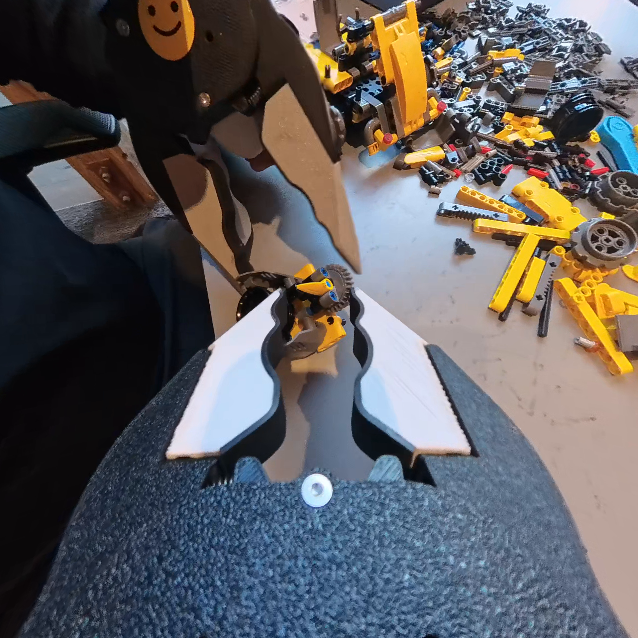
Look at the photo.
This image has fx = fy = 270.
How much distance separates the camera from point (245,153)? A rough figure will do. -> About 17 cm.
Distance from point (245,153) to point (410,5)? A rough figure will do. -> About 17 cm.
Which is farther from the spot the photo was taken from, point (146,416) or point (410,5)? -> Point (410,5).
